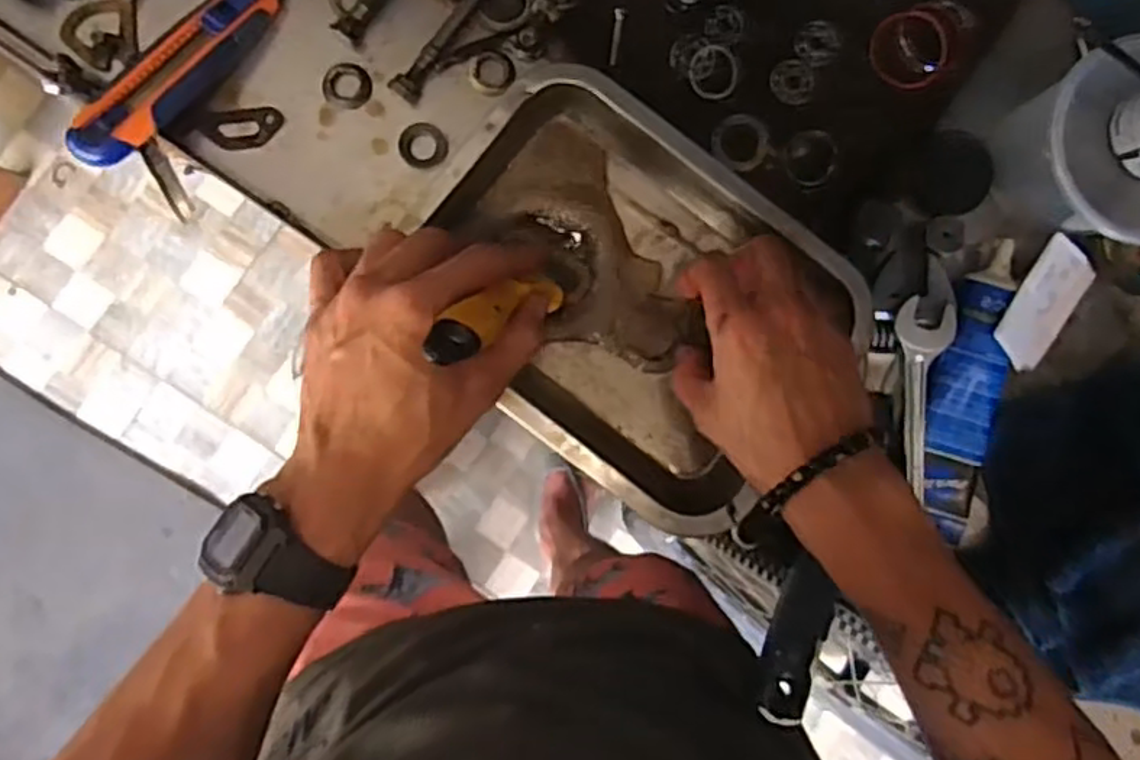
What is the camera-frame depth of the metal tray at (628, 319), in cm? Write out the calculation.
Opposite edges: (517, 86), (867, 353)
Real size across the line of sight ≈ 26.2 cm
Apparent size = √((867 - 517)² + (353 - 86)²) = 440 px
Focal length ≈ 830 px
Depth = focal length × real size / apparent size = 830 × 26.2 / 440 = 49.4 cm
